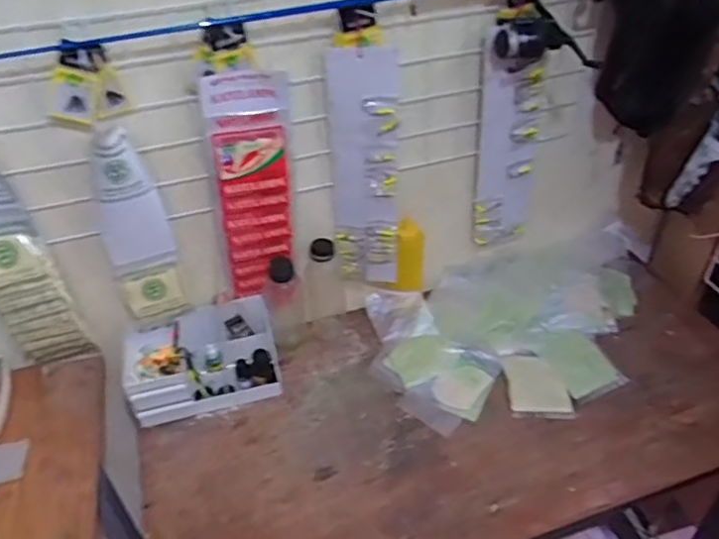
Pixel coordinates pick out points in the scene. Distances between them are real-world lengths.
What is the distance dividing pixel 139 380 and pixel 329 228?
1.238ft

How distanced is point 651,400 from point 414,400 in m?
0.371

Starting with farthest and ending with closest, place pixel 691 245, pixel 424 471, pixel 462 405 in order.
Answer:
1. pixel 691 245
2. pixel 462 405
3. pixel 424 471

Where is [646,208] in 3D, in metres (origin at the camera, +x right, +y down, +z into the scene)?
(0.509, -0.108, 1.113)

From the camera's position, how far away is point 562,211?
1197 millimetres

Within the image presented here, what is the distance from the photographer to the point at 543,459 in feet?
3.054

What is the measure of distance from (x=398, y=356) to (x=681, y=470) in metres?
0.455

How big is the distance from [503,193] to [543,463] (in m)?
0.453

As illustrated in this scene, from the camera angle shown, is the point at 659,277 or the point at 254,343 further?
the point at 659,277

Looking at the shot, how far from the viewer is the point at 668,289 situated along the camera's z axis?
1.214m

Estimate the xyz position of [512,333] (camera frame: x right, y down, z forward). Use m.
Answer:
(0.266, 0.112, 1.091)

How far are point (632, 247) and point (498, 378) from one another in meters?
0.423

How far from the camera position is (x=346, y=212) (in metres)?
1.003

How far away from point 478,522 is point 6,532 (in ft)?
1.991

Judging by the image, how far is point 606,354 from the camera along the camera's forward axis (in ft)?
3.486

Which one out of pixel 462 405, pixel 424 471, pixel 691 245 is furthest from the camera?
pixel 691 245

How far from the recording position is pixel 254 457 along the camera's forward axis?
3.043 feet

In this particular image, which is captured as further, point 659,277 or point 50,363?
point 659,277

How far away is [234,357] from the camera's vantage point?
1.004 m

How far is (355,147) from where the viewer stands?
923 millimetres

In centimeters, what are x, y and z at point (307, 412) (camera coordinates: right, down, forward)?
(-8.3, 23.0, 100.1)

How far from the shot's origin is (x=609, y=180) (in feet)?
3.624

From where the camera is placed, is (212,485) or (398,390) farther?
(398,390)
